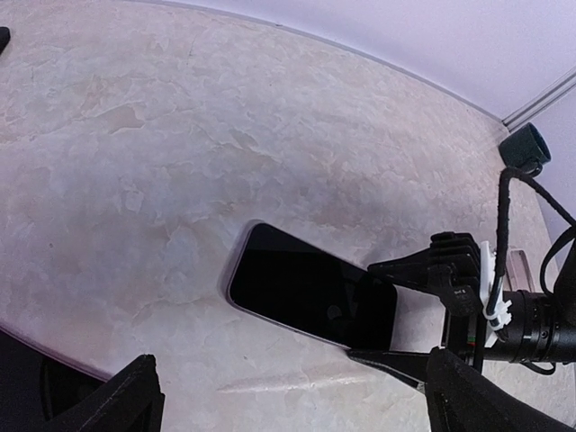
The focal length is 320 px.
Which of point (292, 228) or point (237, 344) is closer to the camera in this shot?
point (237, 344)

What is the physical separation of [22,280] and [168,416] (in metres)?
0.135

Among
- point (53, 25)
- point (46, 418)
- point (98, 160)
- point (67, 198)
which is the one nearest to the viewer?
point (46, 418)

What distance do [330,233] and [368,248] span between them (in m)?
0.042

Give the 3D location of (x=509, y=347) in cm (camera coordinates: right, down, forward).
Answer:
(15.9, 9.4, 17.7)

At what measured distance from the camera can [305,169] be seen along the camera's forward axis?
11.68 inches

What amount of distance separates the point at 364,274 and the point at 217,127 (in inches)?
7.28

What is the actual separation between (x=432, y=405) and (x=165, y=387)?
0.165 m

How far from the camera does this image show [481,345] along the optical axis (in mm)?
175

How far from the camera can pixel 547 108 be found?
1.907 ft

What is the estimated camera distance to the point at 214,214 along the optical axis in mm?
241

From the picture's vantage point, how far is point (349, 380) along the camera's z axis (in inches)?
9.14

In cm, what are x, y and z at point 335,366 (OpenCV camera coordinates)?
(3.7, 11.9, 23.3)

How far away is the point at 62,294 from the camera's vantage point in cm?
17.1

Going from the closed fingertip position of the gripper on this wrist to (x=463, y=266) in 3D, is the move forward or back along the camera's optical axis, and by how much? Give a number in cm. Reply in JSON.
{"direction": "forward", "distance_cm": 6.6}

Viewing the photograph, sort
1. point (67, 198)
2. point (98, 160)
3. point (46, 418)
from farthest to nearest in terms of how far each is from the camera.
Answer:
point (98, 160) → point (67, 198) → point (46, 418)

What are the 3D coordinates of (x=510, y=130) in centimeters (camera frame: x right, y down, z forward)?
(57.9, -22.4, 67.1)

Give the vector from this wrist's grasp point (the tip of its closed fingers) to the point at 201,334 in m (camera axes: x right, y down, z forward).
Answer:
(-0.061, 0.030, 0.108)

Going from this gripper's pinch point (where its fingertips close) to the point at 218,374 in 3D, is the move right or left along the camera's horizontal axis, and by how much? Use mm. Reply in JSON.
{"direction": "left", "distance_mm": 50}

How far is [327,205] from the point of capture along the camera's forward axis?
29.1 centimetres

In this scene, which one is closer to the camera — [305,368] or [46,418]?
[46,418]

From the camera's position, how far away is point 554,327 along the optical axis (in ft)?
0.535

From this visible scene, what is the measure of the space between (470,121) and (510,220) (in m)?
0.202

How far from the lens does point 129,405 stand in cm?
7.4

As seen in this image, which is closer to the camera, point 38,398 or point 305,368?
point 38,398

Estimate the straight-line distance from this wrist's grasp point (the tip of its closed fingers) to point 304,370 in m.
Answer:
0.143

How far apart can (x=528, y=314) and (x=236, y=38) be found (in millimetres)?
400
